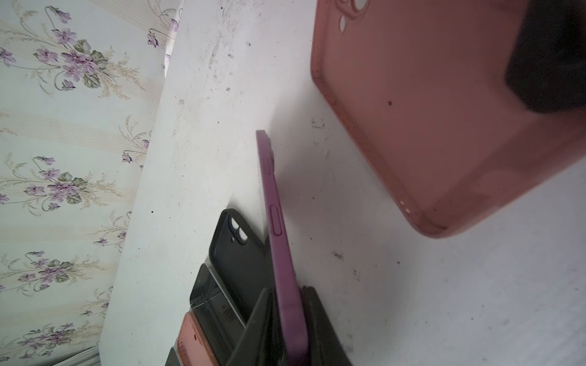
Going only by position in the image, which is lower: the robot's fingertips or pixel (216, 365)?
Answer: Pixel (216, 365).
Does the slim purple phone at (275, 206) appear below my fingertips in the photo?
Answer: No.
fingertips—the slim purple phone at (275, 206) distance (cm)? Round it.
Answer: About 4 centimetres.
